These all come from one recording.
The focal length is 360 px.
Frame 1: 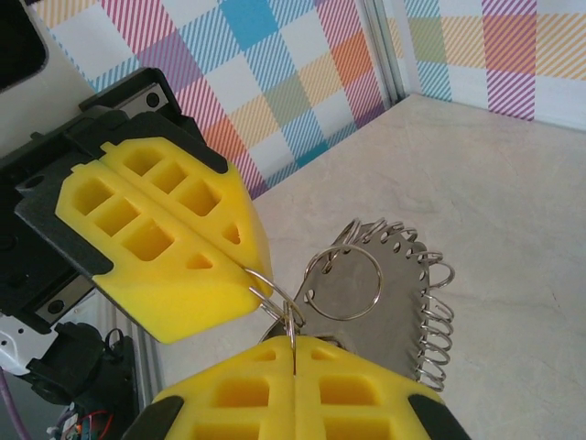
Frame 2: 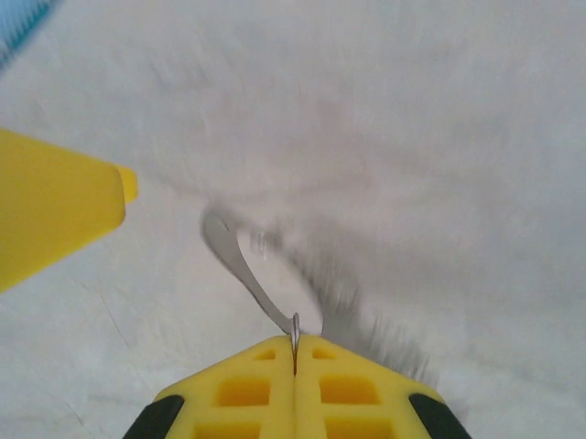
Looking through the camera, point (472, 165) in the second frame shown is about 27 cm away.
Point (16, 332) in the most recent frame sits 33 cm from the camera.
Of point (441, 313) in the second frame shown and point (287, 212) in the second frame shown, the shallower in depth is point (441, 313) in the second frame shown.
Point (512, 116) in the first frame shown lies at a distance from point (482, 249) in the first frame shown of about 30 cm.
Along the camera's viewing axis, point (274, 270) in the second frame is 28 cm out.
